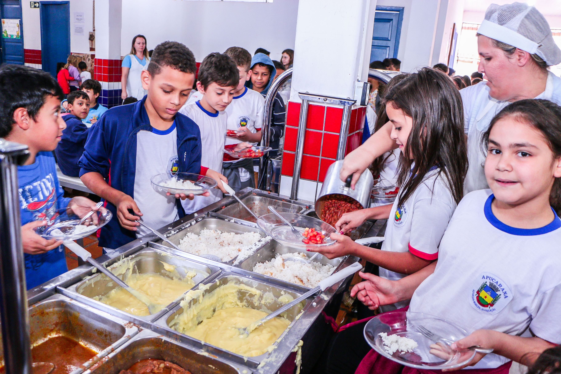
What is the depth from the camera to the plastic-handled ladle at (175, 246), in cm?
156.1
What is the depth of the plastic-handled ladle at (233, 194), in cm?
190.0
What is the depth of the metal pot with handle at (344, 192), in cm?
181.5
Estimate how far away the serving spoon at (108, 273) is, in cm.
127.5
